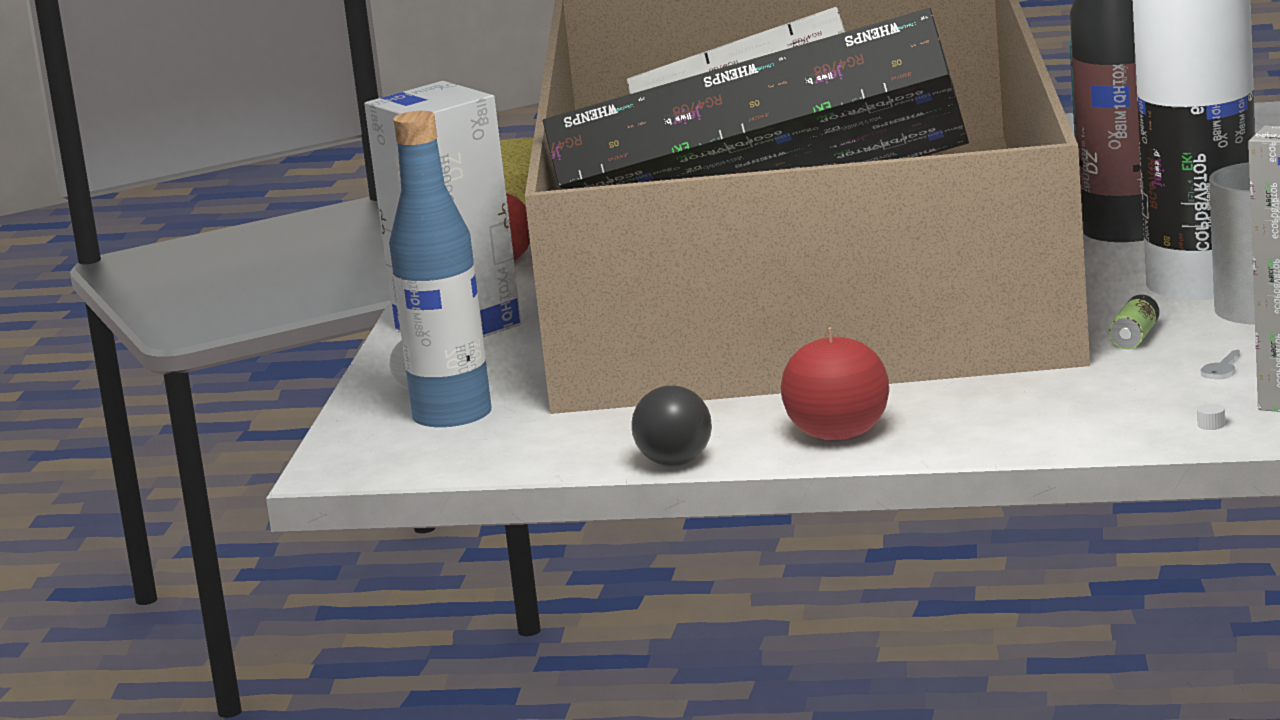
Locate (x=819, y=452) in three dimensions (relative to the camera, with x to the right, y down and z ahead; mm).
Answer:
(126, 65, 2245)

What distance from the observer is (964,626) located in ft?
12.368

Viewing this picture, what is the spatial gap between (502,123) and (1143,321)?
3.734 meters

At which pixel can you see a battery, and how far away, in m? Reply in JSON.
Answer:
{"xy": [1134, 321], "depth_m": 2.364}

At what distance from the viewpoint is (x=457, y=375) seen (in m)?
2.352

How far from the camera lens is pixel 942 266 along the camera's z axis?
7.627ft

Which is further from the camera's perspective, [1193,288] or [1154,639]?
[1154,639]

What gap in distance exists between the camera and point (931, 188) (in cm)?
230.4

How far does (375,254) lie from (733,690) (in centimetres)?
68.1

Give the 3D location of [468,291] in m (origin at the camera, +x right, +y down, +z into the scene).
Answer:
(-0.126, -0.050, 2.341)

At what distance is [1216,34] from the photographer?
2387 millimetres

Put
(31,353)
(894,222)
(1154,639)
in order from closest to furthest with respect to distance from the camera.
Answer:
(894,222) < (1154,639) < (31,353)

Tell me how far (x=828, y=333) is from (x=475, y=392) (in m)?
0.265

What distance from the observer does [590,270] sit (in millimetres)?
2329

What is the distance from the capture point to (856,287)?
7.647 ft

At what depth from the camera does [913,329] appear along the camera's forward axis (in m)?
2.342

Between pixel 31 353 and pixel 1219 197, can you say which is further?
pixel 31 353

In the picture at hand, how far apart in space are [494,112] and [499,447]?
0.317m

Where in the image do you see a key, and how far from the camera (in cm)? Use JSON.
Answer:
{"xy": [1221, 367], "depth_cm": 231.1}
